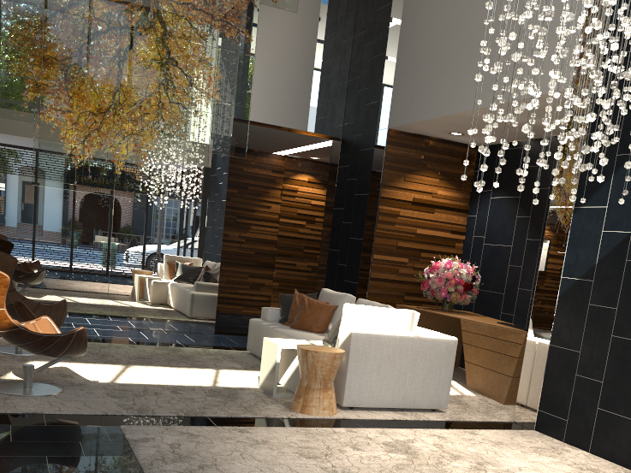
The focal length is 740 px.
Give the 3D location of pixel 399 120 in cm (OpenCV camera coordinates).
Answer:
(98, -131, 906)

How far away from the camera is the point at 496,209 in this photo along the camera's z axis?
9220mm

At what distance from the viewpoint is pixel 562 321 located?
234 inches

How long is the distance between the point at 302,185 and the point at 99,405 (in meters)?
8.66

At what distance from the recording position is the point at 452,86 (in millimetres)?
8062

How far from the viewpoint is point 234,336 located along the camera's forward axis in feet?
32.8

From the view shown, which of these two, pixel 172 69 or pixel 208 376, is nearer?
pixel 208 376

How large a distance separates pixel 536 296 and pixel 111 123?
196 inches

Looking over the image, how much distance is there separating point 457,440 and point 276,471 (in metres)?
1.82

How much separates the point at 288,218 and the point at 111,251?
4516mm

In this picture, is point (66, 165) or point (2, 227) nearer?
point (66, 165)

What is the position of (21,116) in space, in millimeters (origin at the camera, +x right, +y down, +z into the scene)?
(-3051, -1198, 8223)

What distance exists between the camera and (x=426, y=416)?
19.9 feet

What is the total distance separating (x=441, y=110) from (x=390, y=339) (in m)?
3.07

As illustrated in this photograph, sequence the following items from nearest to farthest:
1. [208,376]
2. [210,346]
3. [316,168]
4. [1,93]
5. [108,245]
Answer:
[208,376] < [1,93] < [210,346] < [108,245] < [316,168]

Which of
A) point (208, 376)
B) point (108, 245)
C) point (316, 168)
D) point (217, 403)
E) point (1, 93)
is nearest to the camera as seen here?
point (217, 403)

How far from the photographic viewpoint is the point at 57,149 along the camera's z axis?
8351 millimetres

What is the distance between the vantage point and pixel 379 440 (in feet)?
16.6

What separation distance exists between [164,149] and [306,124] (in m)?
2.32

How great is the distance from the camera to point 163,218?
382 inches

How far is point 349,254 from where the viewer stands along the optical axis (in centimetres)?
989

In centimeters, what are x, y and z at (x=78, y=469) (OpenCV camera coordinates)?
(-126, 122, 379)

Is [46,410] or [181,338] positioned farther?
[181,338]
